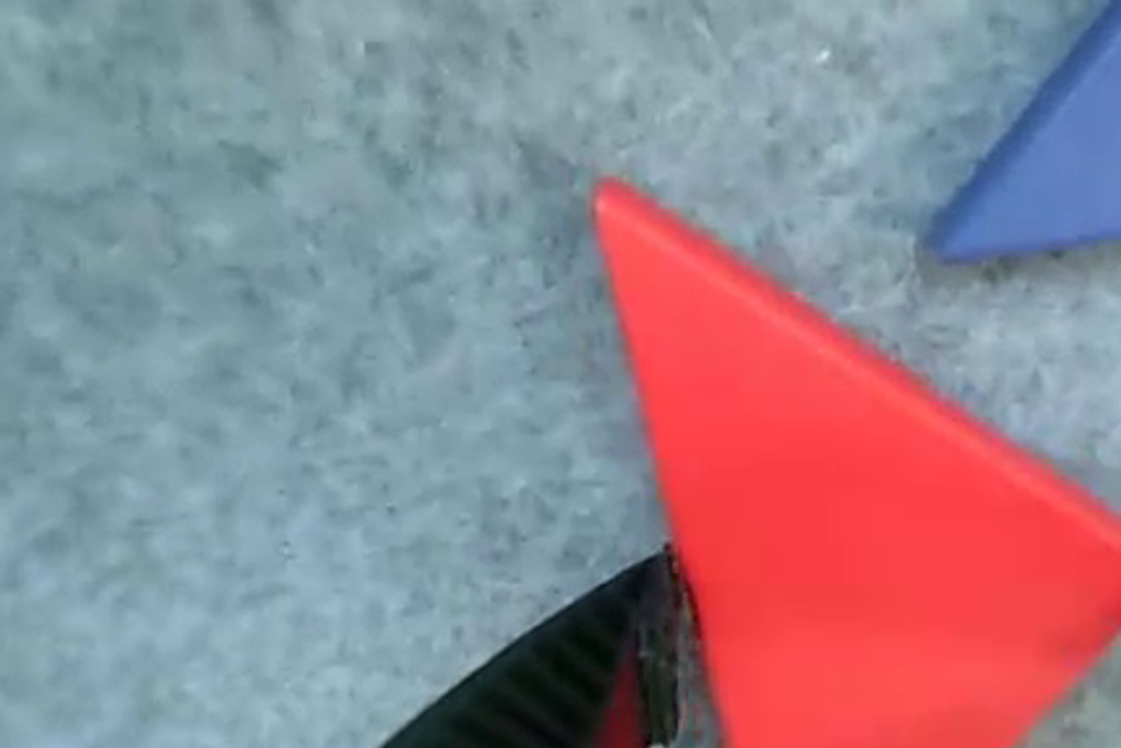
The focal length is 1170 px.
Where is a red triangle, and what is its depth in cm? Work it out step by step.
Location: (905, 585)
Endpoints: (688, 578), (1073, 484)
Size in the image = sqrt((1073 - 688)^2 + (578 - 484)^2) = 396 px
Actual size: about 3.9 cm
Depth = focal length * actual size / size in the image = 1170 * 3.9 / 396 = 11.5 cm
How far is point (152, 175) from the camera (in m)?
0.114
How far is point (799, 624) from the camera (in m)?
0.118
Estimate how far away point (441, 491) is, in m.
0.126
